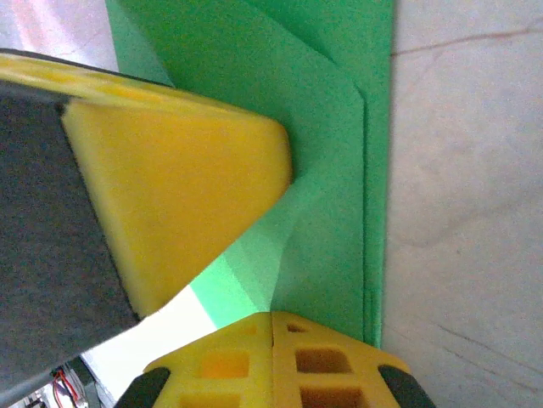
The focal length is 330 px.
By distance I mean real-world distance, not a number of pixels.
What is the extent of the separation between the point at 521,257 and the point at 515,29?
0.032 m

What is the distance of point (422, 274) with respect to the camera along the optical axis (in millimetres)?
61

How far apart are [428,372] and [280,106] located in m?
0.062

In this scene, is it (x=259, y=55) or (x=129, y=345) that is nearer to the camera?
(x=259, y=55)

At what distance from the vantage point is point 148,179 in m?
0.047

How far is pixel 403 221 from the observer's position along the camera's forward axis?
0.060 metres

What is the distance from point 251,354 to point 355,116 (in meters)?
0.051

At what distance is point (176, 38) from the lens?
85 mm

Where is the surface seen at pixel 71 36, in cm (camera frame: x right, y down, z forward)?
(-7.6, -6.5, 12.7)

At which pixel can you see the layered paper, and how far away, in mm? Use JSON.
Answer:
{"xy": [339, 169], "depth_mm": 65}

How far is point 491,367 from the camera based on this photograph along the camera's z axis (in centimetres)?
5.7

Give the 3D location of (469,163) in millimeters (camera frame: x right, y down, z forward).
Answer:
(31, -6, 50)

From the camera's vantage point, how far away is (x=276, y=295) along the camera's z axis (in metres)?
0.090

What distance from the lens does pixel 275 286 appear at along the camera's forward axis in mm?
89

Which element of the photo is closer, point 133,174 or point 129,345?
point 133,174

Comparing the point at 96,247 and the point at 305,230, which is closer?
the point at 96,247

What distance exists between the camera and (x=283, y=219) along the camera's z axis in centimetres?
7.9
